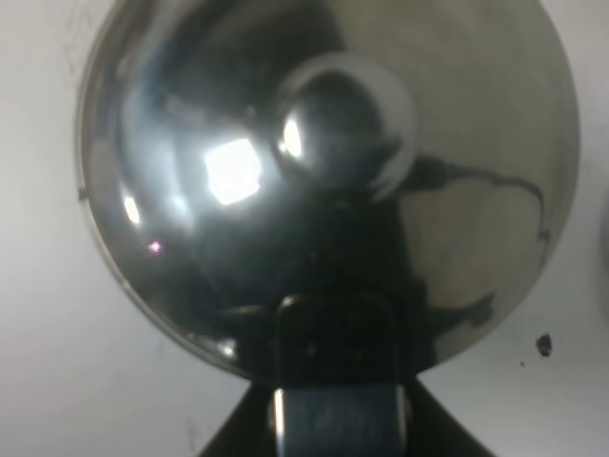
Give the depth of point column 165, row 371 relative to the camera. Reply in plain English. Point column 165, row 371 has a depth from the camera of 27.8 centimetres.
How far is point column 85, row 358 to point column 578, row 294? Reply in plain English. The estimated distance from point column 578, row 294 to point column 85, row 358 is 23.9 centimetres.
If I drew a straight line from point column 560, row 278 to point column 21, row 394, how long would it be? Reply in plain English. The distance separating point column 560, row 278 and point column 21, row 394 is roughly 26.3 centimetres.
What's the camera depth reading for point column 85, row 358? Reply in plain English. Measured from the camera, point column 85, row 358 is 27.7 centimetres away.
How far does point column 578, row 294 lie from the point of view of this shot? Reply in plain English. Seen from the camera, point column 578, row 294 lies at a depth of 28.5 centimetres.
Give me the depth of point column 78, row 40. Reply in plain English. From where the picture was taken, point column 78, row 40 is about 27.3 centimetres away.
